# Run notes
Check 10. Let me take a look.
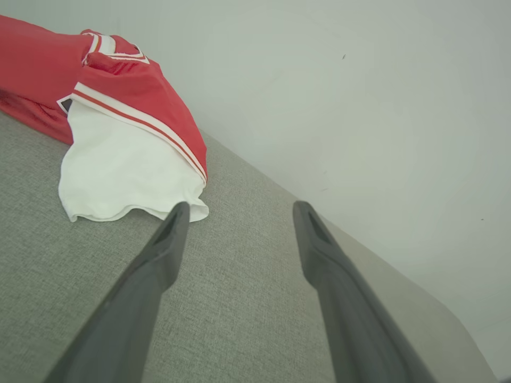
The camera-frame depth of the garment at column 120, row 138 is 23.8 centimeters.
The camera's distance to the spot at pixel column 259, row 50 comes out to 53.3 centimeters.
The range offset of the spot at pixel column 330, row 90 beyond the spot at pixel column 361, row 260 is 9.5 centimeters.
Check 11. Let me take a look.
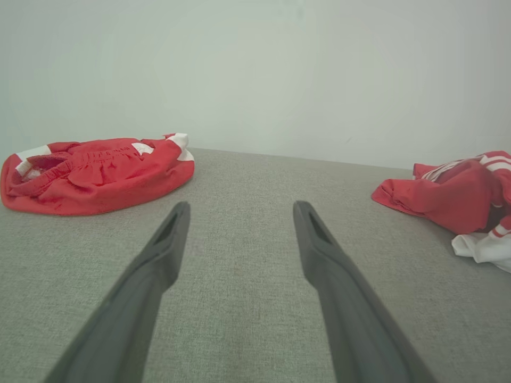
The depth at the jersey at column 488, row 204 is 27.3 centimeters.
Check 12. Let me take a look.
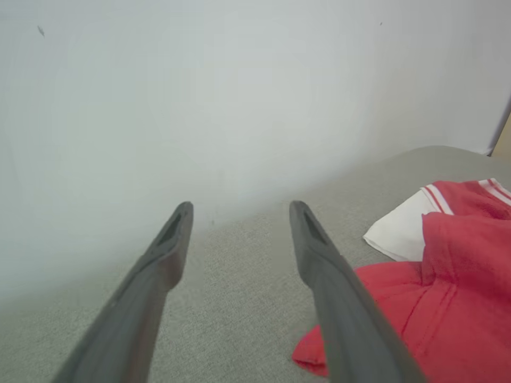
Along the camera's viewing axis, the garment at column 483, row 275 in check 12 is 19.4 centimeters out.
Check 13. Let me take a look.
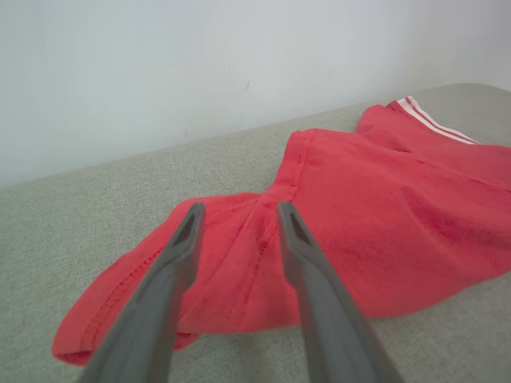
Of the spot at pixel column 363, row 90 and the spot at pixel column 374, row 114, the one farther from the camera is the spot at pixel column 363, row 90.
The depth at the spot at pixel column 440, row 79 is 66.0 centimeters.
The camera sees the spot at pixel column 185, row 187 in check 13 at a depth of 22.4 centimeters.
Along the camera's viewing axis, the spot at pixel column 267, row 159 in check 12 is 51.1 centimeters out.
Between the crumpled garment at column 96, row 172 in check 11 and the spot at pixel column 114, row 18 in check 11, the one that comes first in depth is the crumpled garment at column 96, row 172 in check 11.
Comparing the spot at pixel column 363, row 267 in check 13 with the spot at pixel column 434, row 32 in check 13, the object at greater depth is the spot at pixel column 434, row 32 in check 13.
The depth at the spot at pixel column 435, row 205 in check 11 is 31.9 centimeters.
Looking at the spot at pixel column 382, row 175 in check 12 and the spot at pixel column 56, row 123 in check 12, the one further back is the spot at pixel column 382, row 175 in check 12.
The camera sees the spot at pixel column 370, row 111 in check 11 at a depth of 62.6 centimeters.
